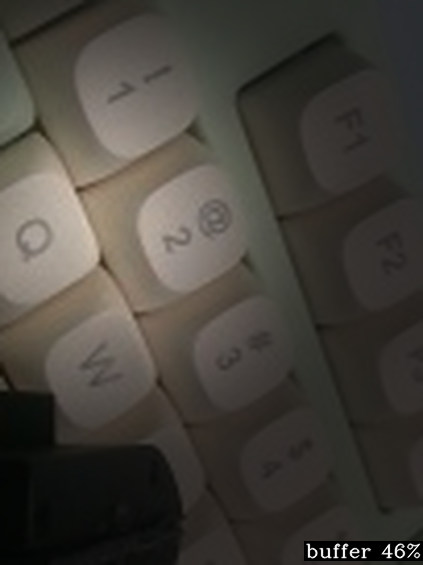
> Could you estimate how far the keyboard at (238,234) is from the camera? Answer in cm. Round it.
About 12 centimetres
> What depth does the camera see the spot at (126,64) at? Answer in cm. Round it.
About 11 centimetres
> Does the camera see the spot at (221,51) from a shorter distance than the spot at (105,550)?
No
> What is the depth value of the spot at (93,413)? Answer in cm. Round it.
About 11 centimetres
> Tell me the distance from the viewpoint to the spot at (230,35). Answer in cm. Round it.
About 13 centimetres
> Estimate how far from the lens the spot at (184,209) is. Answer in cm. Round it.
About 11 centimetres
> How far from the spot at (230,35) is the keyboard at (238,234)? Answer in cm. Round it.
About 3 centimetres
